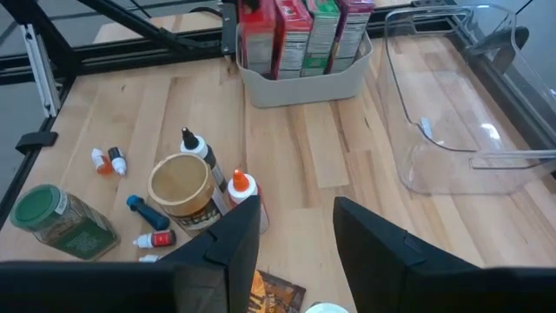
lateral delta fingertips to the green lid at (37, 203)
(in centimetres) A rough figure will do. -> For the green lid at (37, 203): 24 centimetres left.
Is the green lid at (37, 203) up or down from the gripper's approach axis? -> Go down.
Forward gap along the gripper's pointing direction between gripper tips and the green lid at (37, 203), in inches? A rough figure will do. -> Approx. 5 inches.
